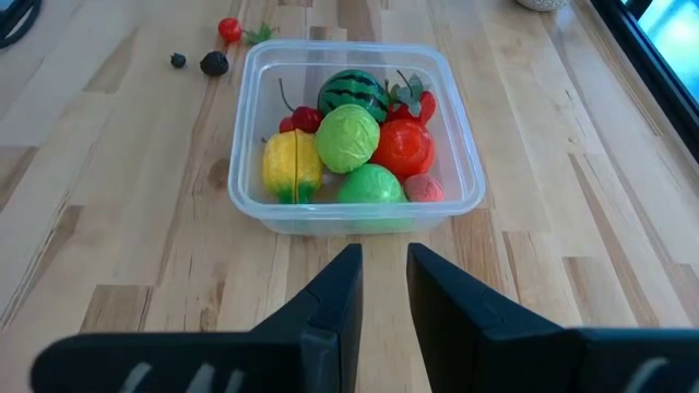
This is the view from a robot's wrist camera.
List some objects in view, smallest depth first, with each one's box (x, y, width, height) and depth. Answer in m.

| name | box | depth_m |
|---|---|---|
| green toy fruit | [339, 164, 68, 39] | 0.255 |
| green toy fruit | [316, 104, 64, 70] | 0.255 |
| yellow toy fruit | [263, 129, 59, 75] | 0.268 |
| pink toy fruit | [404, 174, 41, 28] | 0.274 |
| red toy tomato | [370, 119, 64, 63] | 0.282 |
| toy watermelon | [318, 70, 71, 52] | 0.290 |
| red toy cherry | [279, 79, 43, 54] | 0.296 |
| red toy strawberry | [387, 70, 49, 54] | 0.298 |
| red toy tomato | [387, 92, 49, 32] | 0.302 |
| clear plastic container | [228, 40, 257, 196] | 0.316 |
| black toy berry | [200, 51, 28, 25] | 0.364 |
| black toy berry | [170, 52, 17, 17] | 0.371 |
| red toy tomato | [218, 17, 24, 26] | 0.396 |

